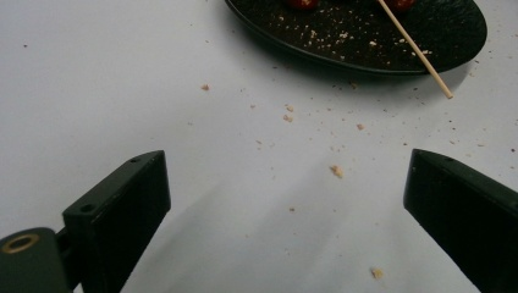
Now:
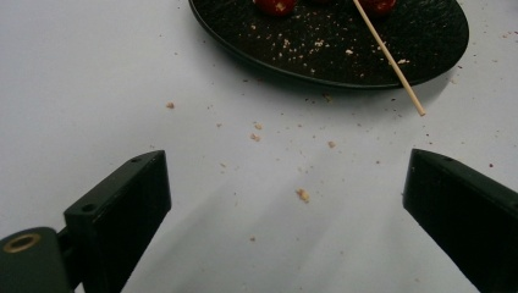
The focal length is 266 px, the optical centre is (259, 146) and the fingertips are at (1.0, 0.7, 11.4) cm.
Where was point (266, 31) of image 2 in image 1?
[294, 22]
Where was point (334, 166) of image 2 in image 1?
[362, 146]
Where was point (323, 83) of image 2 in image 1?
[353, 67]
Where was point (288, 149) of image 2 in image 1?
[320, 130]
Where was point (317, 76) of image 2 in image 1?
[346, 61]
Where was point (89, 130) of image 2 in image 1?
[129, 107]
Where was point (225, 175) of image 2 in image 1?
[259, 152]
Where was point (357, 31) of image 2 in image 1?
[378, 26]
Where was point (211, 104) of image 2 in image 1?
[244, 87]
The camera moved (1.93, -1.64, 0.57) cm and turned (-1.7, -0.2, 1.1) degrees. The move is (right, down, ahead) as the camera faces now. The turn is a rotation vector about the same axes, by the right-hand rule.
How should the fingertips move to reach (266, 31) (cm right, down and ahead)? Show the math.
Match in image 1: (294, 22)
Lens distortion: small
Without the rotation = (294, 22) rotated by (1.7, 0.2, -1.1) degrees = (293, 12)
Parallax in x = 293 - 266 = 27 px
Pixels from centre = 293 - 259 = 34 px
Depth = (focal length * move right - pixels from centre * move ahead) / parallax = (266 * 1.93 - 34 * 0.57) / 27 = (513.38 - 19.38) / 27 = 494 / 27 = 18.3 cm
Right of the camera = (x - centre x) * depth / focal length = (266 - 259) * 18.3 / 266 = 0.5 cm
Down from the camera = (y - centre y) * depth / focal length = (31 - 146) * 18.3 / 266 = -7.9 cm
From the fingertips = (right, down, depth) - fingertips = (0.5, -7.9, 18.3) - (1.0, 0.7, 11.4) = (-0.5, -8.6, 6.9) cm
Would closing now pinch that exact spot? no
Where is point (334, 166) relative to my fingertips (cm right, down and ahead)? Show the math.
Match in image 1: (362, 146)
Lens distortion: small
Without the rotation = (362, 146) rotated by (1.7, 0.2, -1.1) degrees = (363, 136)
Parallax in y = 136 - 166 = -30 px
Pixels from centre = 136 - 146 = -10 px
Depth = (focal length * move down - pixels from centre * move ahead) / parallax = (266 * (-1.64) - (-10) * 0.57) / (-30) = (-436.24 - (-5.7)) / (-30) = -430.54 / (-30) = 14.4 cm
Right of the camera = (x - centre x) * depth / focal length = (334 - 259) * 14.4 / 266 = 4.1 cm
Down from the camera = (y - centre y) * depth / focal length = (166 - 146) * 14.4 / 266 = 1.1 cm
From the fingertips = (right, down, depth) - fingertips = (4.1, 1.1, 14.4) - (1.0, 0.7, 11.4) = (3.1, 0.4, 3.0) cm
Would closing now pinch that exact spot? no
